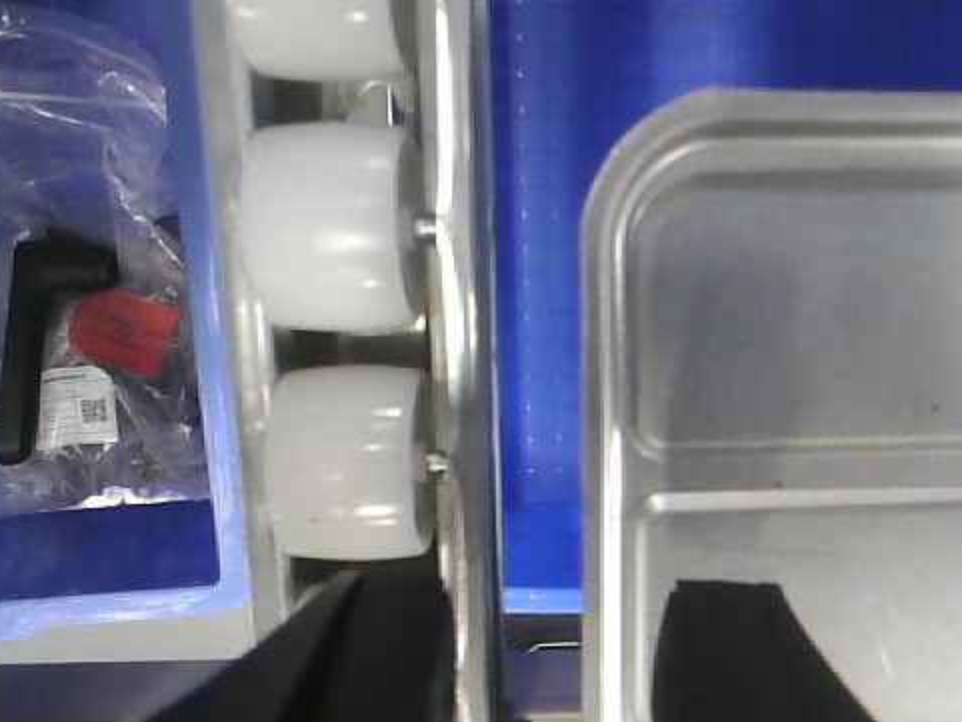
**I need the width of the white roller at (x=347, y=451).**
2.4 centimetres

